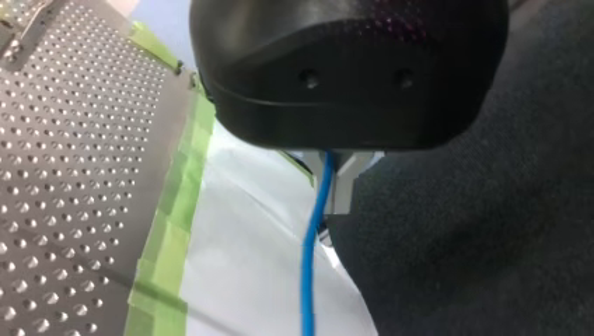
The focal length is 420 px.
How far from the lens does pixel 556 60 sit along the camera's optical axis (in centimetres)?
62.8

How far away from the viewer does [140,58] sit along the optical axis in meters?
0.593

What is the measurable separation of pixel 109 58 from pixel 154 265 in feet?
0.992

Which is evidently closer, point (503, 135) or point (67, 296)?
point (67, 296)

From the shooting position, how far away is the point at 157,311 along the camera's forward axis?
331 mm

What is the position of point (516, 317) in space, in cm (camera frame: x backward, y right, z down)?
(-54.6, 27.4, 17.4)

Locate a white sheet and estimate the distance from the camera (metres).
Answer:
[245,268], 0.469 metres

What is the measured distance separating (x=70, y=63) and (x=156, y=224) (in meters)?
0.210

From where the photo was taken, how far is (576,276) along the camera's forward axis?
0.516 meters

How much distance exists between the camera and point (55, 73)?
0.425 m

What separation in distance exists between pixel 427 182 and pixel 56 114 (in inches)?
20.51

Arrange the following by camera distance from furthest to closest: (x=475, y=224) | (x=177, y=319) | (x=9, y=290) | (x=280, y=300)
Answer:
(x=475, y=224) > (x=280, y=300) > (x=177, y=319) > (x=9, y=290)

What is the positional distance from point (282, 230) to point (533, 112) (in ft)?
1.325

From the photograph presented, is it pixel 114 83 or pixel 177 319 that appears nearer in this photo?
pixel 177 319

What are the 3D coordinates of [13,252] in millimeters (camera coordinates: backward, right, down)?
(-273, -184, 46)

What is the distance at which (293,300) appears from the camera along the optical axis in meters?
0.502

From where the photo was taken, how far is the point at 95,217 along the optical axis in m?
0.345

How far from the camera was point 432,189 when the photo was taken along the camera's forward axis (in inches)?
26.51
